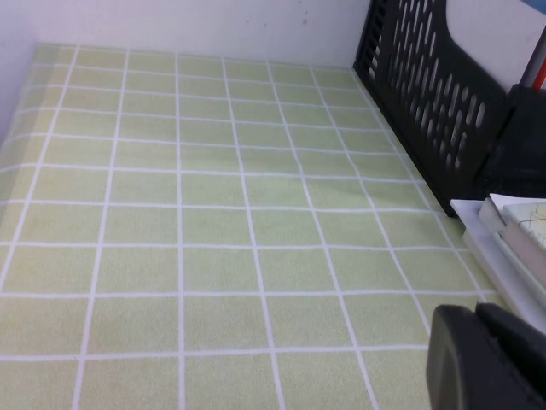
sensor-to-surface at [386, 318] distance (cm): 31.9
less depth (the surface at [172, 274] vs the surface at [3, 330]): surface at [3, 330]
direct distance the surface at [3, 330]–the surface at [463, 363] (cm): 25.1
viewer distance to the surface at [120, 357] (cm): 26.8
the surface at [218, 87] depth (cm): 51.6
the surface at [463, 363] vs the surface at [418, 155] nearer camera: surface at [463, 363]
3D distance between the surface at [120, 357] and the surface at [218, 87] (cm): 31.8
